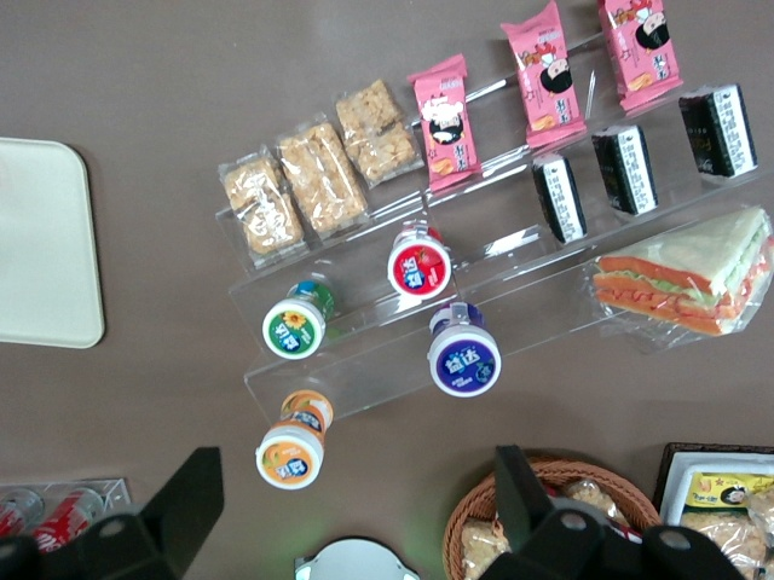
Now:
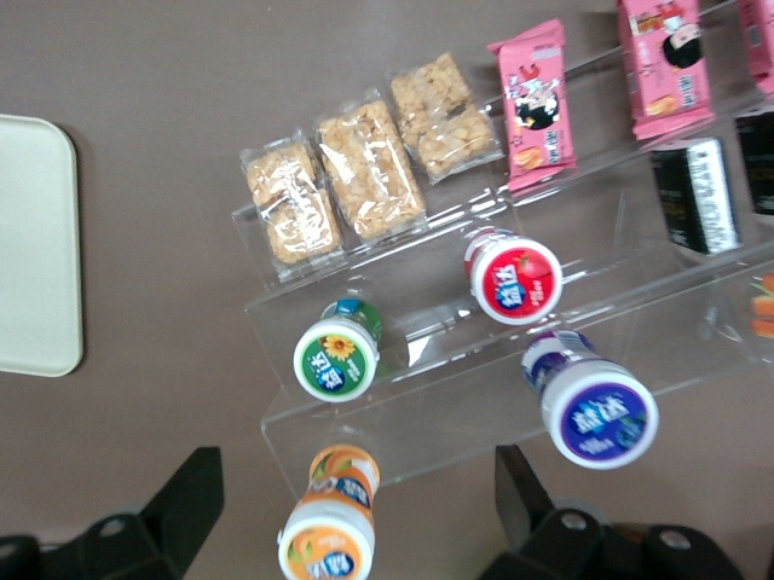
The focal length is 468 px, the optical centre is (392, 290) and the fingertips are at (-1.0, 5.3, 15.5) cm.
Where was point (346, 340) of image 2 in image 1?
[299, 315]
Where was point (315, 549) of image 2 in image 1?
[280, 457]
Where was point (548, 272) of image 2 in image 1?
[440, 261]
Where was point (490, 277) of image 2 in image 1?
[398, 266]
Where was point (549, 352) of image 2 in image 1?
[443, 319]
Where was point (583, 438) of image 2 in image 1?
[453, 377]
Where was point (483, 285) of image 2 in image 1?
[393, 272]
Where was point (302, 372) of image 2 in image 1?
[270, 339]
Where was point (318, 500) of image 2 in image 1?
[282, 426]
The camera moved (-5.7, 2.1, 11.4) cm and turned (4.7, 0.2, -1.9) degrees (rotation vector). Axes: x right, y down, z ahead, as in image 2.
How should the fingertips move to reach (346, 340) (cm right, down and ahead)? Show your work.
In image 1: (299, 315)
Lens distortion: small
Without the rotation = (299, 315) rotated by (-4.7, -0.2, 1.9) degrees = (295, 351)
Shift in x = 295 - 346 = -51 px
Pixels from centre = 295 - 392 = -97 px
Depth = (focal length * move right - pixels from centre * move ahead) / shift = (468 * (-5.7) - (-97) * 11.4) / (-51) = (-2667.6 - (-1105.8)) / (-51) = -1561.8 / (-51) = 30.6 cm
Right of the camera = (x - centre x) * depth / focal length = (346 - 392) * 30.6 / 468 = -3.0 cm
Down from the camera = (y - centre y) * depth / focal length = (340 - 290) * 30.6 / 468 = 3.3 cm
Offset = (right, down, depth) - fingertips = (-3.0, 3.3, 30.6) - (-1.0, 5.3, 15.5) = (-2.0, -2.0, 15.1) cm
Would closing now pinch that exact spot? no
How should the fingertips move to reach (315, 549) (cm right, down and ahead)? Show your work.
In image 1: (280, 457)
Lens distortion: small
Without the rotation = (280, 457) rotated by (-4.7, -0.2, 1.9) degrees = (268, 498)
Shift in y = 498 - 549 = -51 px
Pixels from centre = 498 - 290 = 208 px
Depth = (focal length * move down - pixels from centre * move ahead) / shift = (468 * 2.1 - 208 * 11.4) / (-51) = (982.8 - 2371.2) / (-51) = -1388.4 / (-51) = 27.2 cm
Right of the camera ~ -4.6 cm
Down from the camera ~ 15.2 cm
Offset = (right, down, depth) - fingertips = (-4.6, 15.2, 27.2) - (-1.0, 5.3, 15.5) = (-3.6, 9.9, 11.7) cm
Would closing now pinch that exact spot? no
